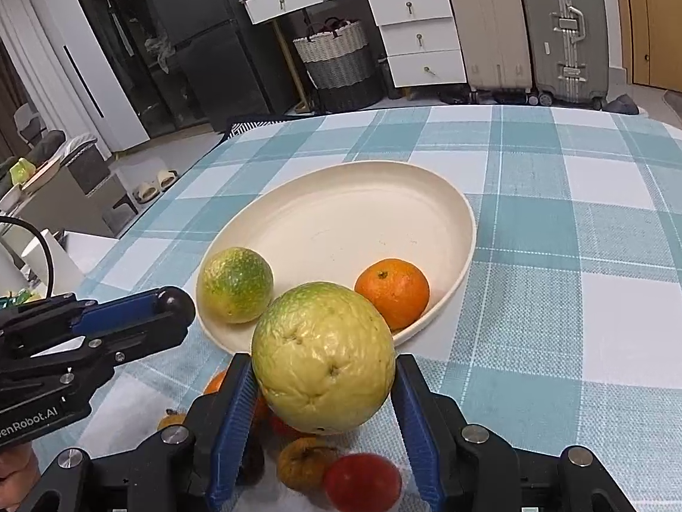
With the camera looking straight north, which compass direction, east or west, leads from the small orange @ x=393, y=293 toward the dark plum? West
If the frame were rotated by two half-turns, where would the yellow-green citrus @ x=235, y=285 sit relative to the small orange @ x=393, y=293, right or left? Left
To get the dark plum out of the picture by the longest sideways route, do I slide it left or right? Right
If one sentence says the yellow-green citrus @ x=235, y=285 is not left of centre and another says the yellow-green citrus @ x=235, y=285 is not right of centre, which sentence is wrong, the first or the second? The first
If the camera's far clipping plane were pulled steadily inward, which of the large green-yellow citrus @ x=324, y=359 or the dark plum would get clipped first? The dark plum
